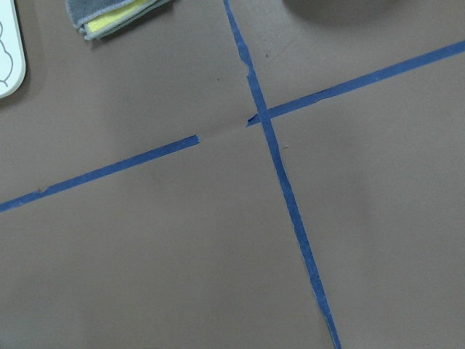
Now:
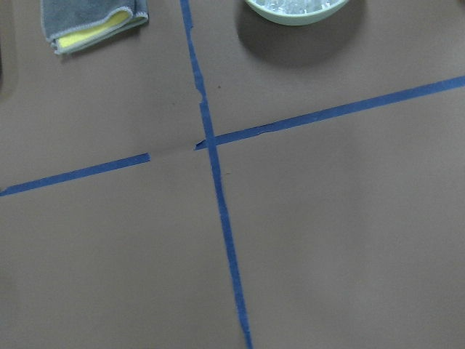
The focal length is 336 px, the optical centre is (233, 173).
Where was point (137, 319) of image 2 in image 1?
[203, 313]
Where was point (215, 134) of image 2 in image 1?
[268, 106]
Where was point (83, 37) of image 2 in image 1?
[114, 18]
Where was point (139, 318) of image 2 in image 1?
[205, 312]
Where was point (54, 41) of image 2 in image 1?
[82, 26]
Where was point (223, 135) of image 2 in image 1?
[277, 107]
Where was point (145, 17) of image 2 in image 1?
out of view
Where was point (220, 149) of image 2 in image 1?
[275, 122]
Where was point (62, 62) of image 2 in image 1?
[93, 48]
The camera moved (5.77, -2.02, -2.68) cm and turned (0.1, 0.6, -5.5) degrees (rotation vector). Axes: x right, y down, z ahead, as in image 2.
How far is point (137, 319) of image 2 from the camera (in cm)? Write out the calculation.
Match in image 1: (203, 313)
Lens distortion: small
With the camera's turn undone = (203, 313) rotated by (-0.1, -0.6, 5.5) degrees = (186, 310)
Parallax in x = 186 - 137 = 49 px
Pixels from centre = 186 - 233 = -47 px
Depth = (focal length * move right - pixels from centre * move ahead) / parallax = (336 * 5.77 - (-47) * (-2.68)) / 49 = (1938.72 - 125.96) / 49 = 1812.76 / 49 = 37.0 cm
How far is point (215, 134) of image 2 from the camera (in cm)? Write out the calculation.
Match in image 1: (268, 106)
Lens distortion: small
With the camera's turn undone = (268, 106) rotated by (-0.1, -0.6, 5.5) degrees = (271, 110)
Parallax in x = 271 - 215 = 56 px
Pixels from centre = 271 - 233 = 38 px
Depth = (focal length * move right - pixels from centre * move ahead) / parallax = (336 * 5.77 - 38 * (-2.68)) / 56 = (1938.72 - (-101.84)) / 56 = 2040.56 / 56 = 36.4 cm
